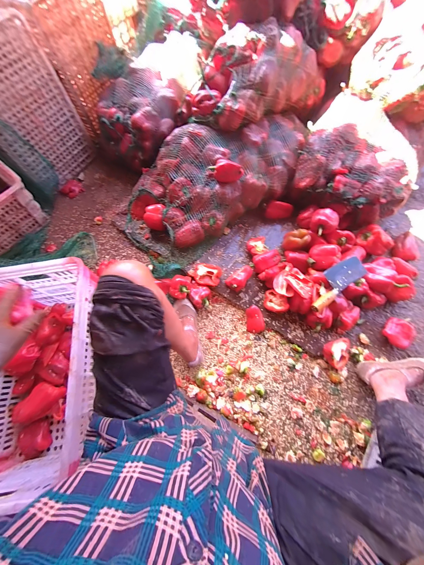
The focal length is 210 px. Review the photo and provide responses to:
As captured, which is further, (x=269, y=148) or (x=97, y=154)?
(x=97, y=154)

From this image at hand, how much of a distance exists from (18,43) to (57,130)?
261 millimetres

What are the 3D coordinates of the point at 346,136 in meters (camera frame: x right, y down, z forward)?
(0.489, -0.530, 0.771)

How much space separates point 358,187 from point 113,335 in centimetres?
91.7

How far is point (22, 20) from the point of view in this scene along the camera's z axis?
0.71 metres

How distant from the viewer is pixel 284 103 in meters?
0.87

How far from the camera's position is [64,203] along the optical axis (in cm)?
103.2

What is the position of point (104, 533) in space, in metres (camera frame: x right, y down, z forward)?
(-0.096, 0.224, 0.190)

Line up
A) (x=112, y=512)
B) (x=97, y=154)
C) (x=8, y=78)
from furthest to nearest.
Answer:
(x=97, y=154) → (x=8, y=78) → (x=112, y=512)

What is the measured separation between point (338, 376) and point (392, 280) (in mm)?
372

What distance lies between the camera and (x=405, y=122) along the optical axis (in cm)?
82.1

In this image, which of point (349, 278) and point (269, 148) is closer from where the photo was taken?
point (349, 278)

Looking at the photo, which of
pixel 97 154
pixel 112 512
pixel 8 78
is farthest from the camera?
pixel 97 154

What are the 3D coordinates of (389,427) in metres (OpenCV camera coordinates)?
(0.399, 0.325, 0.476)

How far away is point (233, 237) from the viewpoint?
910 millimetres

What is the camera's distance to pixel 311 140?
0.82 meters

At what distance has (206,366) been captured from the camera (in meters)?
0.74

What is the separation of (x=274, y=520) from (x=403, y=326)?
0.72 metres

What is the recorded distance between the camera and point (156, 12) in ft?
3.48

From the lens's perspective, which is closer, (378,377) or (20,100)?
(378,377)

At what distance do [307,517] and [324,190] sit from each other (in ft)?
2.98

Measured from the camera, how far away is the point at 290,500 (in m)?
0.37

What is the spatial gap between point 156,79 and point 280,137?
1.999 ft
